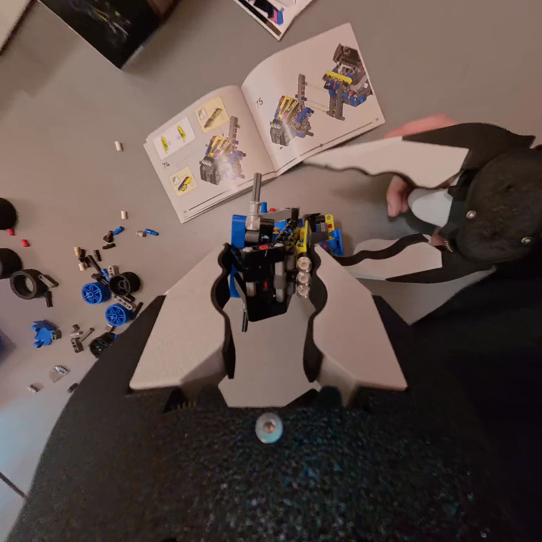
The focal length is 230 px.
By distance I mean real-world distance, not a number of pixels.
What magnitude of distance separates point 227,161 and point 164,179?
86mm

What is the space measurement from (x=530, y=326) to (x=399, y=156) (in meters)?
0.224

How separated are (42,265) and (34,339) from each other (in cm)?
12.4

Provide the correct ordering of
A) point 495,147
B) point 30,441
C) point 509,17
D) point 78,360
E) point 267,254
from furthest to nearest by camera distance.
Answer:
1. point 30,441
2. point 78,360
3. point 509,17
4. point 495,147
5. point 267,254

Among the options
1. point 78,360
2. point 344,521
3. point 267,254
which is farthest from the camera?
point 78,360

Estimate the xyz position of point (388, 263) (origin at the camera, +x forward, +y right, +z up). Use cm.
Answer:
(18.1, 9.4, 0.6)

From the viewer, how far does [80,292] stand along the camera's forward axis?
1.075 ft

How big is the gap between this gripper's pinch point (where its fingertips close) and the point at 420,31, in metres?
0.285

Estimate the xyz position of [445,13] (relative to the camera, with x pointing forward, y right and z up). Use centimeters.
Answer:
(22.6, 17.3, 25.5)

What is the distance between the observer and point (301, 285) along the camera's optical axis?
0.407ft

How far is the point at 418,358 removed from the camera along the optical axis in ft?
0.228

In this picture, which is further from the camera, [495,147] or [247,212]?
[247,212]

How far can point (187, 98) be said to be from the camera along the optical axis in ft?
0.867

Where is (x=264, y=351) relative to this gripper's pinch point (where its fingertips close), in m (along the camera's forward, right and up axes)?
(0.167, -0.010, -0.128)

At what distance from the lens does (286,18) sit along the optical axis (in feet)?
0.775

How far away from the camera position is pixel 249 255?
0.114 meters

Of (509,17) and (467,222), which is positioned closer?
(467,222)

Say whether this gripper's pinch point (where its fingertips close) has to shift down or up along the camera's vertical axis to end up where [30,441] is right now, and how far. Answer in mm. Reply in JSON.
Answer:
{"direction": "down", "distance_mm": 311}

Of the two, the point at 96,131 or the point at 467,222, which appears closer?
the point at 467,222

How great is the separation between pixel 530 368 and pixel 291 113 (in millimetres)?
331

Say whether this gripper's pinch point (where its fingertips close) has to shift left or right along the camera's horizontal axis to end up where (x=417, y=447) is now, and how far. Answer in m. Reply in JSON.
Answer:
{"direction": "right", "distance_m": 0.030}

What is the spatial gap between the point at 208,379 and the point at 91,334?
0.375 meters

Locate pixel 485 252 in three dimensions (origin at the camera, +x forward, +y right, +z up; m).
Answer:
(0.161, 0.151, 0.013)

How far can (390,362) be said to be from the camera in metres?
0.068

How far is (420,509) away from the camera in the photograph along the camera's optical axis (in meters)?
0.040

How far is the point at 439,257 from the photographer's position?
0.567 feet

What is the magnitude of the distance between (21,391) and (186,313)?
20.16 inches
